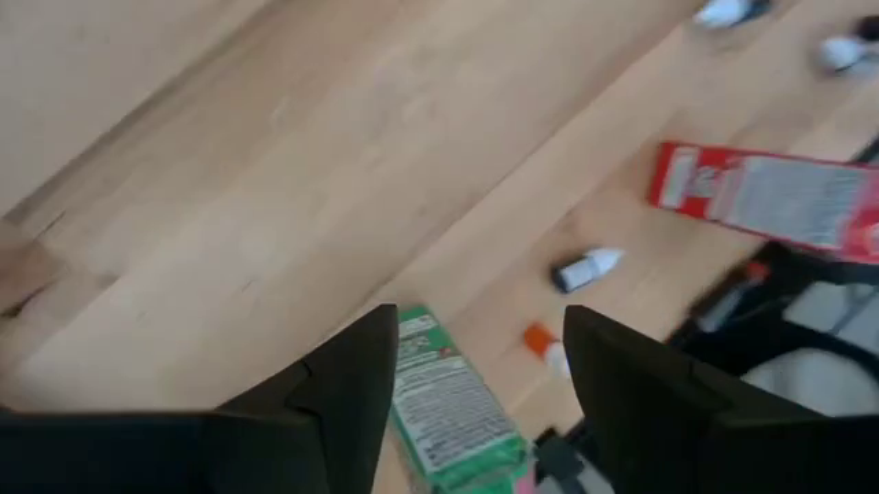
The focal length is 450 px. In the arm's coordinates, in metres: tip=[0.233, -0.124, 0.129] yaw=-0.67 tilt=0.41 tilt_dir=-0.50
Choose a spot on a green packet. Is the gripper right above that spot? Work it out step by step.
Green packet: at (449, 410)
Where the gripper would land: (358, 221)
Error right in the picture: about 0.012 m
Error up in the picture: about -0.058 m
Picture right, in the arm's axes = (cos(yaw), sin(yaw)) = (cos(-0.67), sin(-0.67)) = (0.784, -0.621)
Picture up, in the arm's axes = (-sin(yaw), cos(yaw)) = (0.621, 0.784)
Move = error right * picture right + error up * picture up = 0.012 * (0.784, -0.621) + (-0.058) * (0.621, 0.784) = (-0.027, -0.053) m
Target = tip + move = (0.233, -0.124) + (-0.027, -0.053) = (0.206, -0.177) m
Length of the move = sqrt((-0.027)^2 + (-0.053)^2) = 0.059 m
Lined up (within 0.02 m)? 0.059 >= 0.02, so no
